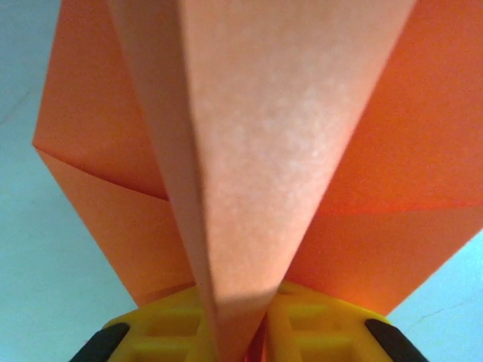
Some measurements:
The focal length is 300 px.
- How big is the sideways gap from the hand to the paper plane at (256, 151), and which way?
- Right: 1 millimeter.
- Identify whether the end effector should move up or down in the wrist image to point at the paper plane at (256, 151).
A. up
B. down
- A. up
